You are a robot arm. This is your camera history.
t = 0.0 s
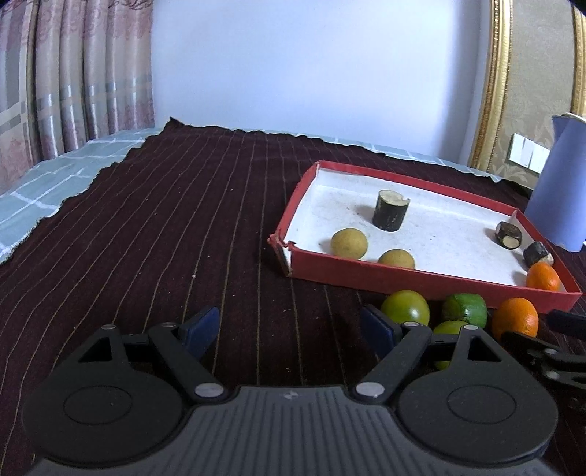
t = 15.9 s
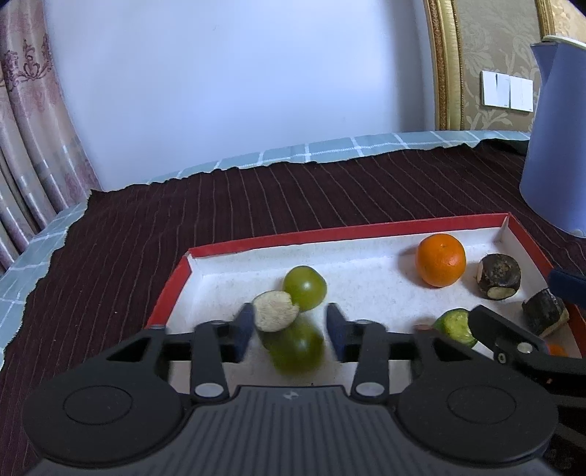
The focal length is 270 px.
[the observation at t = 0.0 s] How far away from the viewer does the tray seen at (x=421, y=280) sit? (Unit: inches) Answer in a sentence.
It's 7.1 inches away.
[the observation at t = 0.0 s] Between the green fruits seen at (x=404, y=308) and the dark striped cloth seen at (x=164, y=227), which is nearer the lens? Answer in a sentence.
The green fruits are closer to the camera.
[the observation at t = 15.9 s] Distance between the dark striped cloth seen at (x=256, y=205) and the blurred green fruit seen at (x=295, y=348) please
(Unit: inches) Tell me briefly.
9.2 inches
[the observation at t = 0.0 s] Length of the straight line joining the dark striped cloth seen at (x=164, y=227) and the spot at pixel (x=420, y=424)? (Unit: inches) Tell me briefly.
Around 10.6 inches.
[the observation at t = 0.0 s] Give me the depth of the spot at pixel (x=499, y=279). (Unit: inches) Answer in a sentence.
Its depth is about 8.8 inches.
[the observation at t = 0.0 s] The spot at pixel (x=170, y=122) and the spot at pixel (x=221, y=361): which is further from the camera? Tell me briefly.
Probably the spot at pixel (x=170, y=122).
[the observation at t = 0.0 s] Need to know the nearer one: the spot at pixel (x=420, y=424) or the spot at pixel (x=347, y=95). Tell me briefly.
Should be the spot at pixel (x=420, y=424).
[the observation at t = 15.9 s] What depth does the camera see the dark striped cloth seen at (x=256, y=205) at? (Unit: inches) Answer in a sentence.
The depth is 14.1 inches.
